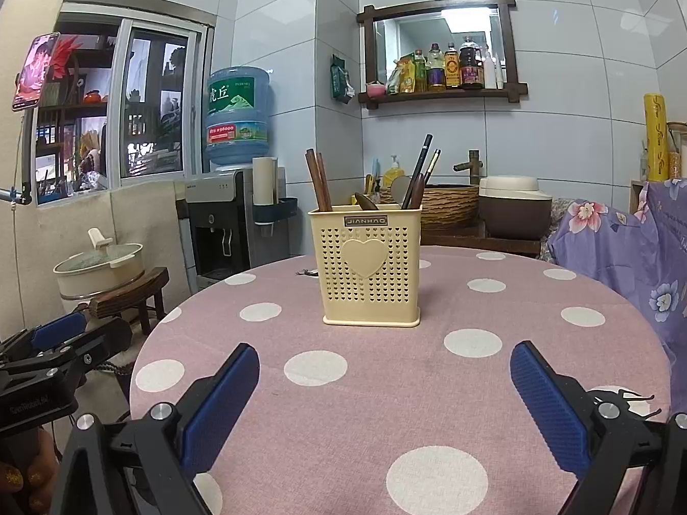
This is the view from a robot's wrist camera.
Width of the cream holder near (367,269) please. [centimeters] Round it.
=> About 13 centimeters, judging by the image.
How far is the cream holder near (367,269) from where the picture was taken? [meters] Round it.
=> Its depth is about 0.40 meters.
